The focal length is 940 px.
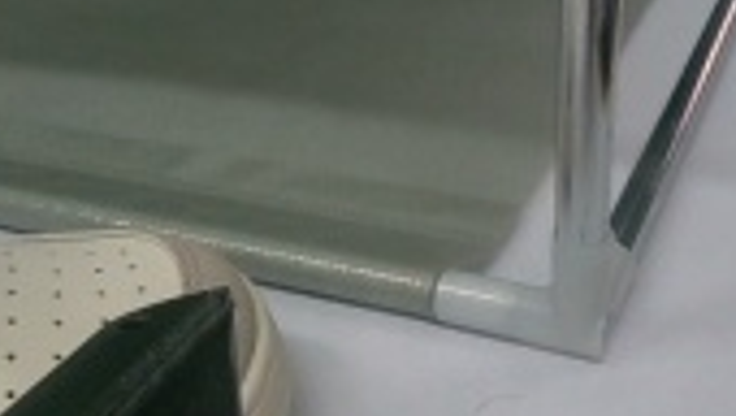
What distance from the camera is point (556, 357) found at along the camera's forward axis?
0.184 metres

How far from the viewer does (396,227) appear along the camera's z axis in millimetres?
223

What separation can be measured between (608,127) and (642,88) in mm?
120

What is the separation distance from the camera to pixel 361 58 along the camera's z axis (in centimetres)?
30.4

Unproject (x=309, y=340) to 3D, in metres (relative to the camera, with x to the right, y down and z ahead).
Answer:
(-0.012, 0.028, 0.197)

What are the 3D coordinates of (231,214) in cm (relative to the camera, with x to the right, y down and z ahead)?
(-3.2, 0.2, 23.3)

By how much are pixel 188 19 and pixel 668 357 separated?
0.736ft

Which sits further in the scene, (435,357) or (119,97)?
(119,97)

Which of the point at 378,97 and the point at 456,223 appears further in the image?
the point at 378,97

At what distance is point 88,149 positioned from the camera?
0.273 meters

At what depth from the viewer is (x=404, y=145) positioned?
0.256 m

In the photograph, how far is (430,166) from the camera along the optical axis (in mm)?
245

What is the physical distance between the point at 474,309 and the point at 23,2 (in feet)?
0.836

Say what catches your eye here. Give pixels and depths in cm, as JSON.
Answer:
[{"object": "corner post", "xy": [586, 45], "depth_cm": 15.1}]

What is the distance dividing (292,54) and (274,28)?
24 millimetres

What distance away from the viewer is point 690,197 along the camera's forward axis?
0.744 feet

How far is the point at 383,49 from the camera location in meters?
0.309

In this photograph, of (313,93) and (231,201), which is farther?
(313,93)
